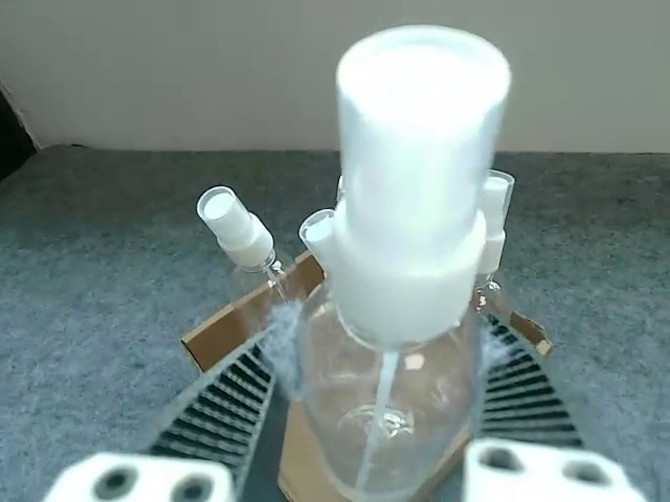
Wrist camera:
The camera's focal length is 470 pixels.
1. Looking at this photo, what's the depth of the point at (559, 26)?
34.6 cm.
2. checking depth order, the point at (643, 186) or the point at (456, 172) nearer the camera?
The point at (456, 172).
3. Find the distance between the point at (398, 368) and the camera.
9.4 cm.
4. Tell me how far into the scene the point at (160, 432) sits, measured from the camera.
8.4 cm.
